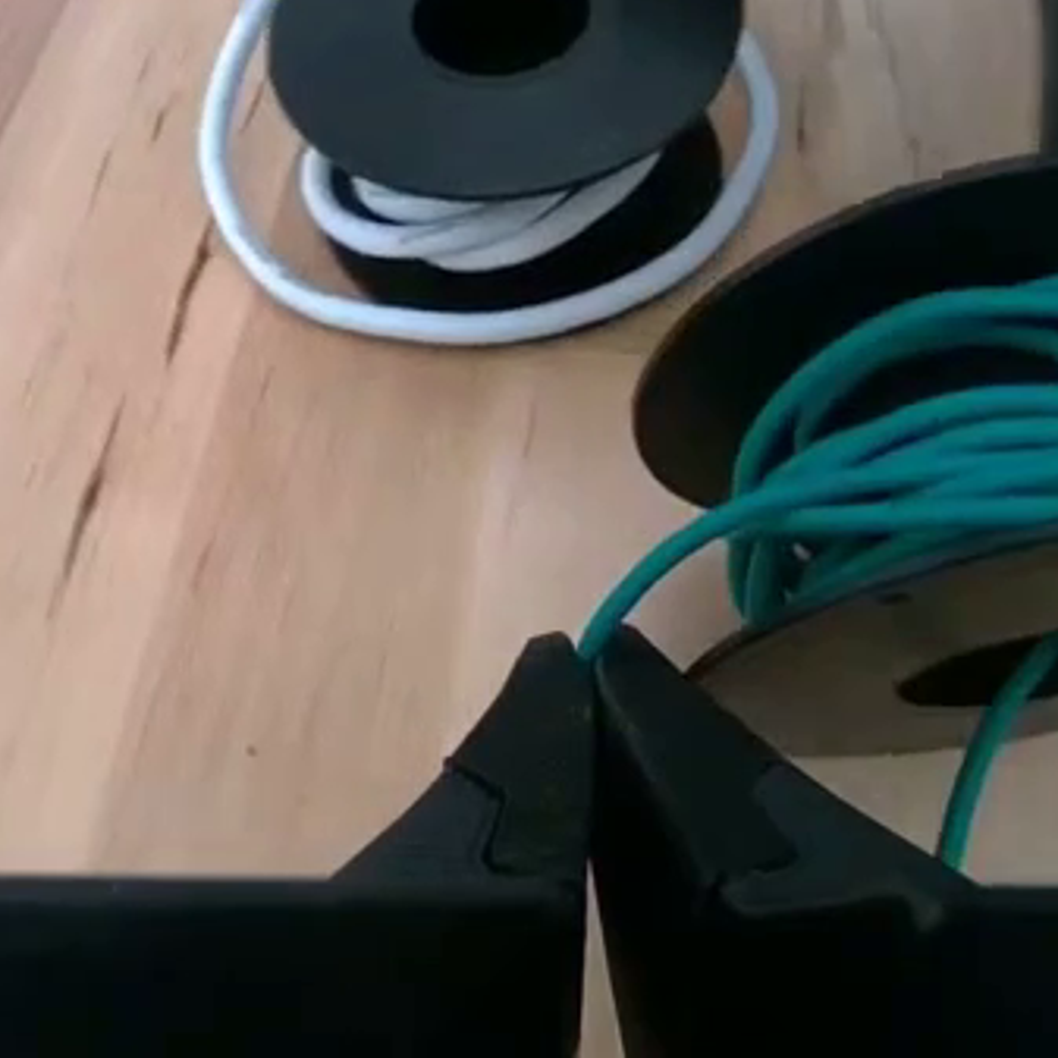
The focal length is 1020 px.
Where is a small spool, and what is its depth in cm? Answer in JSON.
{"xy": [529, 39], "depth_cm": 15.2}
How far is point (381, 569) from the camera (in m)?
0.144
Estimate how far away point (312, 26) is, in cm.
14.7
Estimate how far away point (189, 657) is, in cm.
14.1
